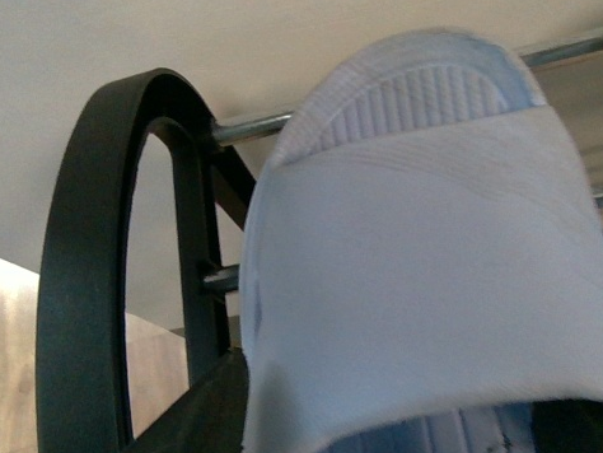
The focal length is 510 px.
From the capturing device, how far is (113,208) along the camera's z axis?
4.29 inches

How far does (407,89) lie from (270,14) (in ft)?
0.280

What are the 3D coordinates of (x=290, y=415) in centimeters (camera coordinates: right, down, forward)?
(-0.2, 3.3, 8.6)

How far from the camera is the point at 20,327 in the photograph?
0.758 m

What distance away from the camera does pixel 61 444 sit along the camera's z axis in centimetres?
8.8

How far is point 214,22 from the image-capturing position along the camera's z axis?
0.202m

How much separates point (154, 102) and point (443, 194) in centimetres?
8.4

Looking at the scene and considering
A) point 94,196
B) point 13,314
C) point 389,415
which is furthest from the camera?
point 13,314

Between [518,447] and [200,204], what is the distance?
123mm

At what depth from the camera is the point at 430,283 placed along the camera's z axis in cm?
9.0

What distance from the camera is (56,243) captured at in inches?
4.14

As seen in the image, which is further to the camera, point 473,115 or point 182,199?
point 182,199

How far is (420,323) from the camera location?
3.35 inches

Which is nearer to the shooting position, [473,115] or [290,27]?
[473,115]

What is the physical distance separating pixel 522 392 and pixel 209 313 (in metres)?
0.110

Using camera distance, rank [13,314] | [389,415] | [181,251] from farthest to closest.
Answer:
[13,314]
[181,251]
[389,415]

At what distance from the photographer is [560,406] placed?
0.264ft

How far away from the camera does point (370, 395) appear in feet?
0.261

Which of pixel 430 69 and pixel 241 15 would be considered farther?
pixel 241 15

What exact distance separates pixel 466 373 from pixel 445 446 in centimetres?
4.6

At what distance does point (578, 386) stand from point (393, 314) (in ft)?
0.103

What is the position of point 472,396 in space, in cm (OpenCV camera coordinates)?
(2.6, 2.6, 7.5)

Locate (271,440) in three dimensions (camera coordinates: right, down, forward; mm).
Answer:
(-5, 37, 85)
